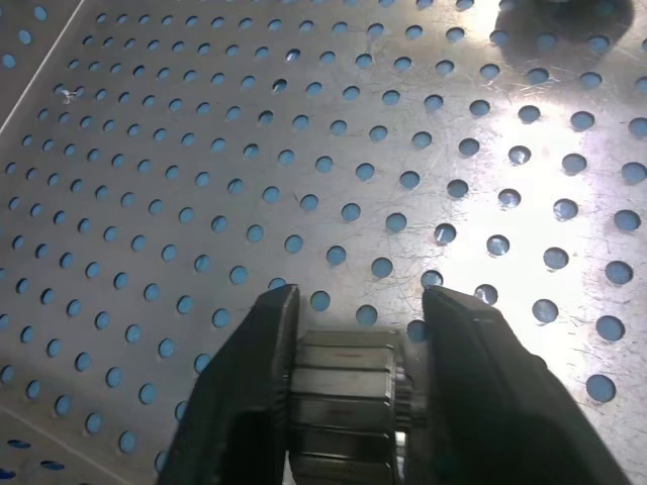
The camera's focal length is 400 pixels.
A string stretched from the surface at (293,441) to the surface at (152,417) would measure 6 centimeters.
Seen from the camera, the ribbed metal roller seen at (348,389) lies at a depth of 9 centimeters.
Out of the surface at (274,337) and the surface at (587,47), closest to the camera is the surface at (274,337).
